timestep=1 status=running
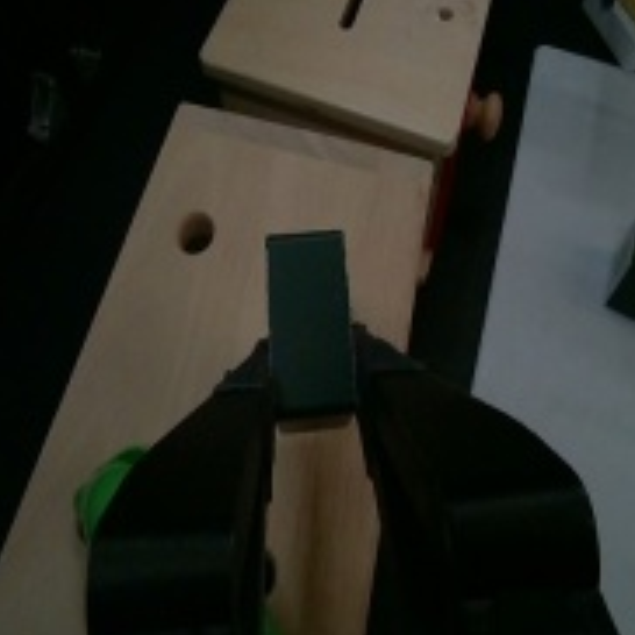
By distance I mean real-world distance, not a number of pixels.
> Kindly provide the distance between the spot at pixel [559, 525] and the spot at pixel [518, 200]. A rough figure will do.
Approximately 32 centimeters.
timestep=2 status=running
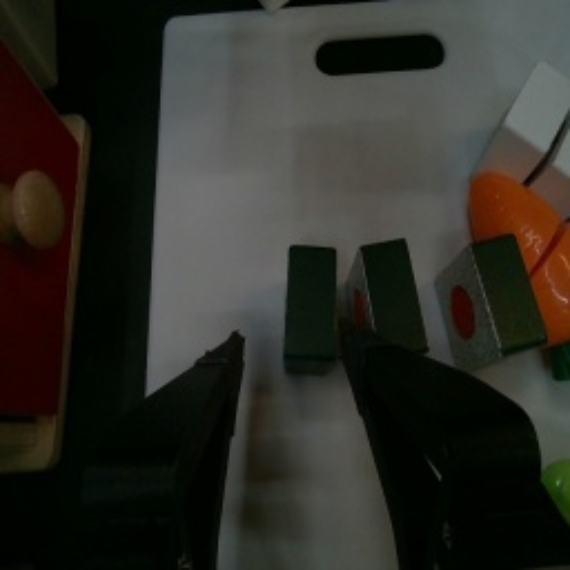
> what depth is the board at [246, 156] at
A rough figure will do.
Looks like 20 centimeters.
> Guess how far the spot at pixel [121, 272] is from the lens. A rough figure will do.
Its depth is about 19 centimeters.
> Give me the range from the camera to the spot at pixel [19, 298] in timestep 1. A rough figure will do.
It's 35 centimeters away.
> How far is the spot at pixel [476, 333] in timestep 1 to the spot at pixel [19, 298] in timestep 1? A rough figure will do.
Best guess: 30 centimeters.
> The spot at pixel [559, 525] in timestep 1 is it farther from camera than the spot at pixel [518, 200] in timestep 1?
no
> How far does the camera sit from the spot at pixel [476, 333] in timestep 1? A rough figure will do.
34 centimeters or so.
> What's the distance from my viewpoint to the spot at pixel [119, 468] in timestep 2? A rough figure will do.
Close to 7 centimeters.
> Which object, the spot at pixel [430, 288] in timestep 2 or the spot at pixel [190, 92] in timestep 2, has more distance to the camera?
I'd go with the spot at pixel [190, 92] in timestep 2.
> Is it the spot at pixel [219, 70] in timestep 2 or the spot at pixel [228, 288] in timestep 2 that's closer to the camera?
The nearer one is the spot at pixel [228, 288] in timestep 2.
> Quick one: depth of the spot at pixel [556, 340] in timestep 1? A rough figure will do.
About 34 centimeters from the camera.
